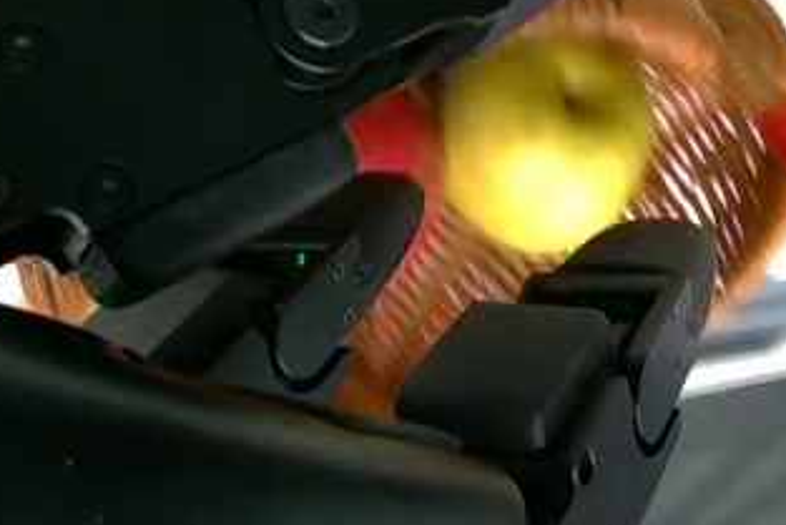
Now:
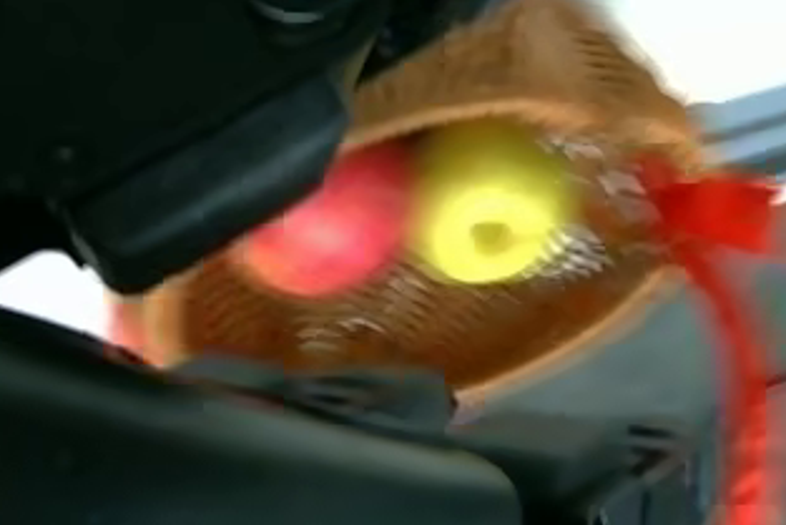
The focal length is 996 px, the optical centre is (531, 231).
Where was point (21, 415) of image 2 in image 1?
on the gripper
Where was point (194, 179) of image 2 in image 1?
on the gripper
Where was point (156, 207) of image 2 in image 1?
on the gripper
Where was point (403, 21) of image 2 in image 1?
on the gripper
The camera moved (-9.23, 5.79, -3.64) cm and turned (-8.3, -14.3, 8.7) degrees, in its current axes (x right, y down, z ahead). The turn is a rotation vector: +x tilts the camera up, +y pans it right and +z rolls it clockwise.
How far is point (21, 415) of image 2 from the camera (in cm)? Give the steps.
Match in image 1: it moves with the camera, so can't triangulate
Depth ≈ 5.7 cm
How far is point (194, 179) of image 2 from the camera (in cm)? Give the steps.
Match in image 1: it moves with the camera, so can't triangulate
Depth ≈ 7.5 cm
